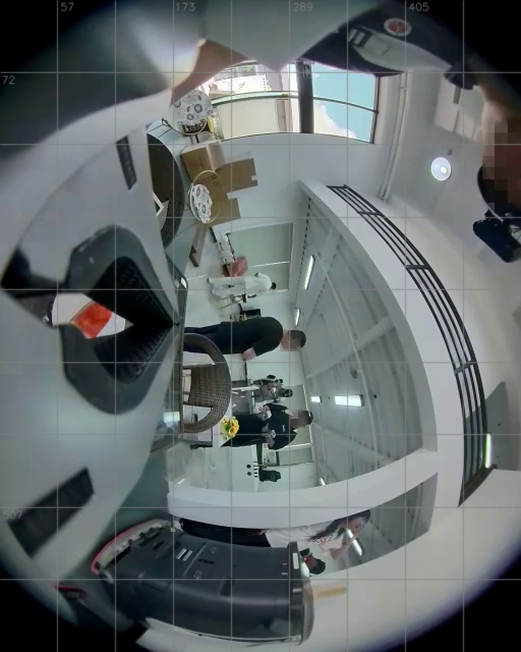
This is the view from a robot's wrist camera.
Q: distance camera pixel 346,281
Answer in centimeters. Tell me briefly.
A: 245 cm from the camera.
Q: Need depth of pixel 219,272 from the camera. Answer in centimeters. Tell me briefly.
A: Around 423 cm.
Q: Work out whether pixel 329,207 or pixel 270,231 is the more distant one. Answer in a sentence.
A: It would be pixel 270,231.
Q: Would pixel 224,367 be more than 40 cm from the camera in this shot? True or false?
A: true
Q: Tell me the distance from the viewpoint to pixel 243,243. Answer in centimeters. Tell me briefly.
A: Close to 424 cm.
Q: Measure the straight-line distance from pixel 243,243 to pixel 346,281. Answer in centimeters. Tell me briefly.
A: Estimated: 315 cm.
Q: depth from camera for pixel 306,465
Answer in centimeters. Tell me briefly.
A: Maybe 408 cm.
